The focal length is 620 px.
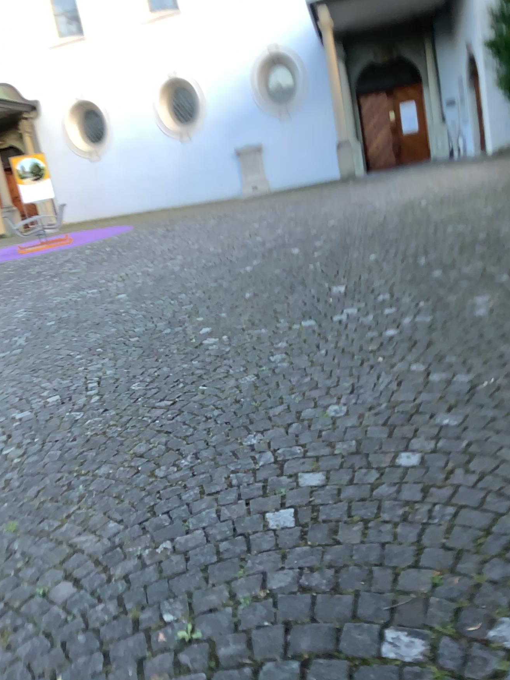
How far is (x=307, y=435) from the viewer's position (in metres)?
2.65

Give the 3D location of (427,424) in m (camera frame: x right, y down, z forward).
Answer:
(0.68, 0.33, 2.48)

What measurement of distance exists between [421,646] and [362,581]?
0.27m

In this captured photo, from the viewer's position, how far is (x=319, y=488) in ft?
7.35

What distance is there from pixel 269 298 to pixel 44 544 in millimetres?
2981

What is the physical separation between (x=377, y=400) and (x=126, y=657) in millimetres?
1534

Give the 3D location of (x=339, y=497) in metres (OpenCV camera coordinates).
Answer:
(0.29, 0.54, 2.15)

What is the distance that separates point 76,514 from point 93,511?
2.9 inches

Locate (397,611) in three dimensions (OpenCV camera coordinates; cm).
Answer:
(36, 69, 161)

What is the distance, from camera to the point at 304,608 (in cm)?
169

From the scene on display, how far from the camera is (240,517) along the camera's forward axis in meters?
2.20

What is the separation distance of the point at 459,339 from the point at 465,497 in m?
1.40

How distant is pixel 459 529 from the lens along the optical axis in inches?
72.4

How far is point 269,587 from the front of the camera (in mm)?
1804

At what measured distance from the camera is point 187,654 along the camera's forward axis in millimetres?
1639

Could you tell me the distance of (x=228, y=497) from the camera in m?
2.36

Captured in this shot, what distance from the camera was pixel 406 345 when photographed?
11.0ft
